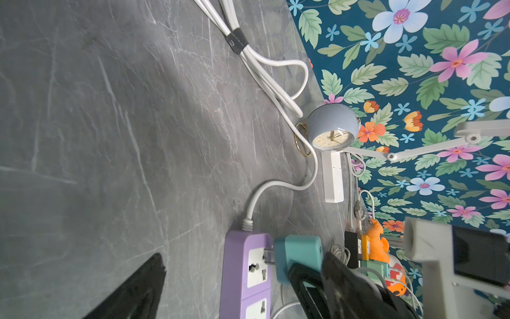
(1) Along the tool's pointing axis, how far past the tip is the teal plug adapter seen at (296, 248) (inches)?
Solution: about 2.3 inches
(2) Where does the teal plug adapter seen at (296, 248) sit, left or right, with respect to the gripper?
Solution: right
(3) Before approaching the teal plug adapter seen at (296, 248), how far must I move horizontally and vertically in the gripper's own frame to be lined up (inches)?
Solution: 2.0 inches right, 2.6 inches down
